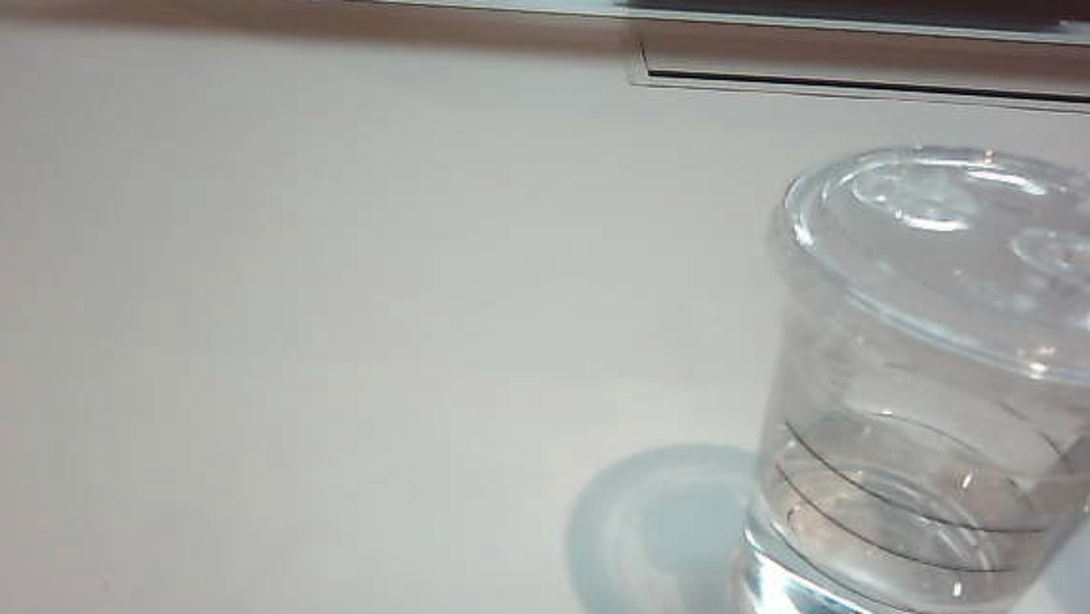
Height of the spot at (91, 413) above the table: 0.000 m
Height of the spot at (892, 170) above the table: 0.128 m
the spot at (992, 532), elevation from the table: 0.075 m
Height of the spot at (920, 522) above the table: 0.074 m
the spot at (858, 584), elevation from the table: 0.047 m
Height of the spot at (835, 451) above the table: 0.082 m
